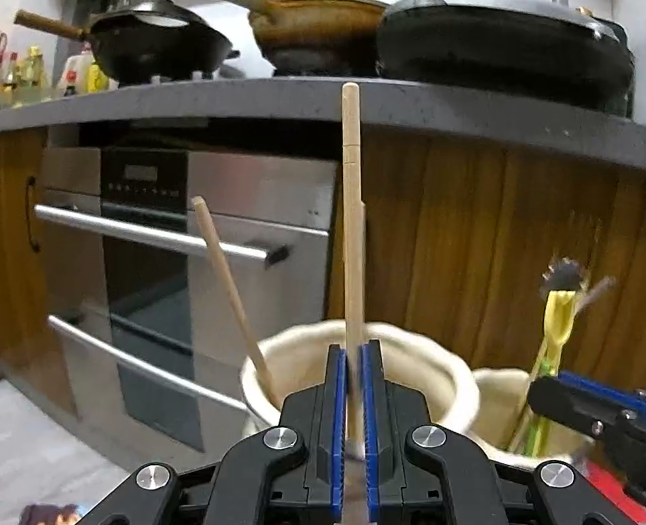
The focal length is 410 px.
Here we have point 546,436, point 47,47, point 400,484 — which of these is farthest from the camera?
point 47,47

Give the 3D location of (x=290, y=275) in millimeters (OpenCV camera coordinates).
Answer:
(-38, 15, 478)

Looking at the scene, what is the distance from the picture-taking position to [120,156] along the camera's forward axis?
540 mm

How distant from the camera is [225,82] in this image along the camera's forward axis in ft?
1.37

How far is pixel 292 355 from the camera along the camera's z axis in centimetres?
16.4

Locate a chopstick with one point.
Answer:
[351, 229]

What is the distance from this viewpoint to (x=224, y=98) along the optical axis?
16.70 inches

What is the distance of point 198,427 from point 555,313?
594 mm

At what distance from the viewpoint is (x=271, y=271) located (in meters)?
0.49

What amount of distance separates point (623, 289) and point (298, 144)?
0.40 metres

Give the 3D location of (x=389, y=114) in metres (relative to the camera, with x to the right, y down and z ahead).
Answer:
(0.060, -0.139, 0.365)

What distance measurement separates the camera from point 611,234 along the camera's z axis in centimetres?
33.5

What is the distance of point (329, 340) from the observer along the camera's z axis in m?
0.18

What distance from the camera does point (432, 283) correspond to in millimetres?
420

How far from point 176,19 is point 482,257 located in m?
0.80

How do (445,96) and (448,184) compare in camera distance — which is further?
(448,184)

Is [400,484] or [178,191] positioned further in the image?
[178,191]

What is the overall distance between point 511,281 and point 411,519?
36.5 cm
